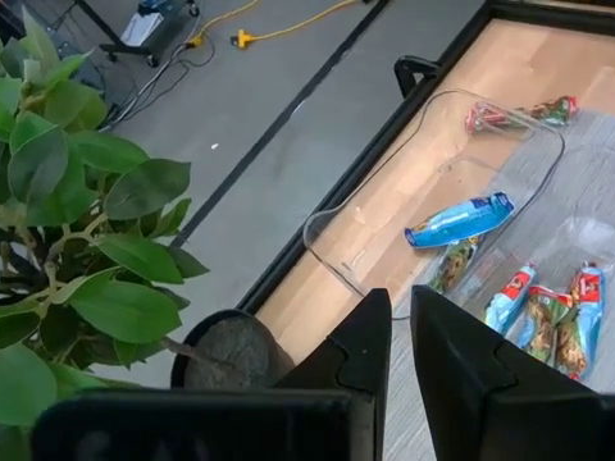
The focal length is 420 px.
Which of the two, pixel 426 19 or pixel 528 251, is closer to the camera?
pixel 528 251

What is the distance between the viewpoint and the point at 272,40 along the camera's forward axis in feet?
8.32

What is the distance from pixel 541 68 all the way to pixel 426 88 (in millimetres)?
165

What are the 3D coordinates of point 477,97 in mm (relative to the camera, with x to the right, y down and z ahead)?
(249, -194, 585)

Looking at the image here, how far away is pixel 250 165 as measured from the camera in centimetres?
204.3

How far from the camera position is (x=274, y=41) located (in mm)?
2512

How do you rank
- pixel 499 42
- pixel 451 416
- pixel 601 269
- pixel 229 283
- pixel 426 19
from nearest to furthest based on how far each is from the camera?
pixel 451 416, pixel 601 269, pixel 499 42, pixel 229 283, pixel 426 19

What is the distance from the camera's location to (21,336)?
0.16m

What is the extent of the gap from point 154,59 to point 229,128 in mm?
1089

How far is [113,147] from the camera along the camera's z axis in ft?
0.75

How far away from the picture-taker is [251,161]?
205.5 centimetres

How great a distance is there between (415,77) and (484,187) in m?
0.26

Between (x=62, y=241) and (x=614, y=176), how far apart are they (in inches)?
20.67

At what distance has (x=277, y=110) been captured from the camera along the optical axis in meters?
2.17

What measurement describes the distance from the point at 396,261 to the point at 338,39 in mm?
2061

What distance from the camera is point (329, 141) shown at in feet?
6.21

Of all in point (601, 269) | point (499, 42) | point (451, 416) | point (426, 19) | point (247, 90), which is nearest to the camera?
point (451, 416)

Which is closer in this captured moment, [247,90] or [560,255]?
[560,255]

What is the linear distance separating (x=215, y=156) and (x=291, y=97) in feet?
1.62

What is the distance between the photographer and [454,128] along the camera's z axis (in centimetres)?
57.7

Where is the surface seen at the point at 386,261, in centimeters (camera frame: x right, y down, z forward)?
(10.1, 4.0, 51.8)

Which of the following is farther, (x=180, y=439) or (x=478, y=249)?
(x=478, y=249)

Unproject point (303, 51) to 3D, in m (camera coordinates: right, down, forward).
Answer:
(-0.019, -1.000, 2.338)
